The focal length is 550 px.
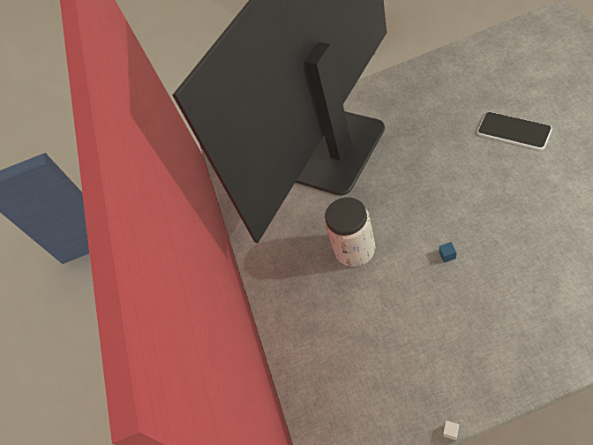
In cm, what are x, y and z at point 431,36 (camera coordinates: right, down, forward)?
(62.3, -85.4, 248.5)

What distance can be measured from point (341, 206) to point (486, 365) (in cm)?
36.6

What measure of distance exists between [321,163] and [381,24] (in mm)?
354

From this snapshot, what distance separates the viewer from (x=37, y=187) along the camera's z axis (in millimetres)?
1891

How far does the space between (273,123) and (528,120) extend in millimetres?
564

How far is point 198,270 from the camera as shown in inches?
30.75

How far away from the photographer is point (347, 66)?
114.7 cm

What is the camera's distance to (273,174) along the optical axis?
1.01m

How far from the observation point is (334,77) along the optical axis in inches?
41.38

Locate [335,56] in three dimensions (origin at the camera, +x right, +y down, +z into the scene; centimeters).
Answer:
(7.9, -33.2, 108.7)

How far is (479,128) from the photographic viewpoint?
1157mm

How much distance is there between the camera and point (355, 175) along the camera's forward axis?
45.72 inches

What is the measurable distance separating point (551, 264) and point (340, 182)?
0.45 m

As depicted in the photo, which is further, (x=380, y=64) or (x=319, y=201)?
(x=380, y=64)

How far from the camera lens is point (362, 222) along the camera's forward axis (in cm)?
95.2

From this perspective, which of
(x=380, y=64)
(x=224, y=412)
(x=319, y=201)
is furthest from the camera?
(x=380, y=64)

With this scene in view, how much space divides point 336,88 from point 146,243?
2.013 feet

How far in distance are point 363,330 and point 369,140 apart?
0.44 metres

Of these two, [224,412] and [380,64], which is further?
[380,64]

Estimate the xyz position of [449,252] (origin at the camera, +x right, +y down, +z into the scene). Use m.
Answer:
(0.283, 0.056, 0.996)

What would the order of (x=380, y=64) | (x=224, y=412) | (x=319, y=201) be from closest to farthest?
(x=224, y=412) < (x=319, y=201) < (x=380, y=64)

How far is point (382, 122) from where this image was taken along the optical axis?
122.6cm
